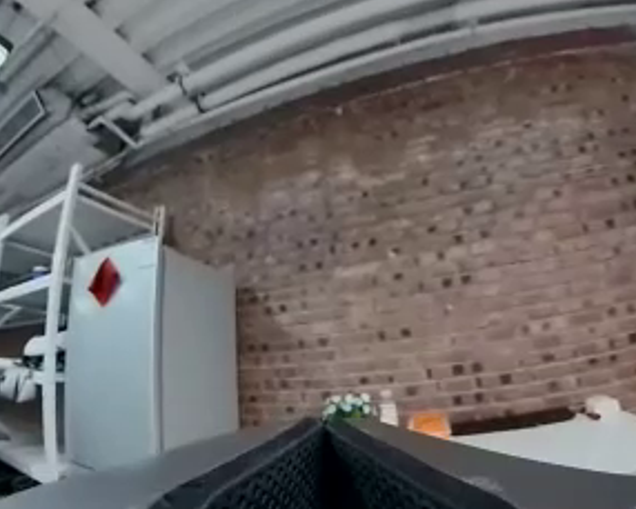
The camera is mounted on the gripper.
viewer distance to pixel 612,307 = 1067 millimetres
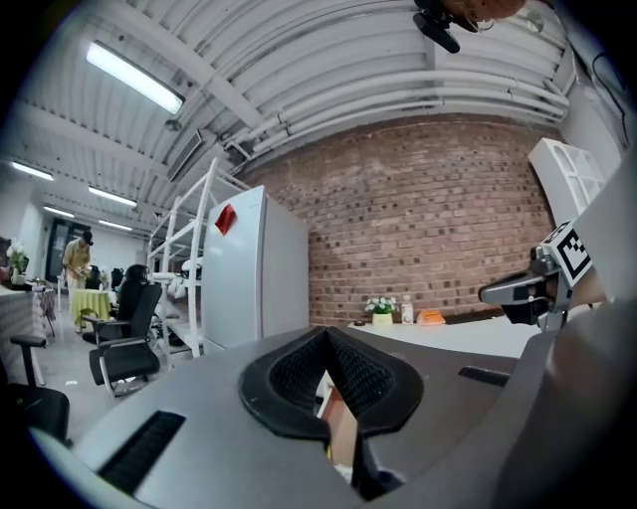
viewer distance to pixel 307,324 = 1031 millimetres
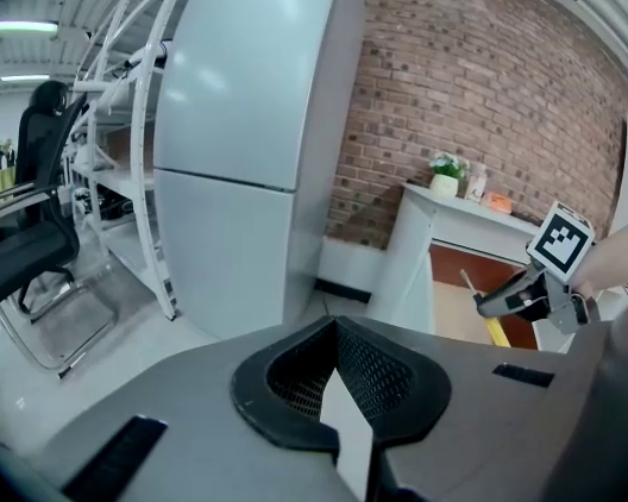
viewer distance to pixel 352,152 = 803 millimetres
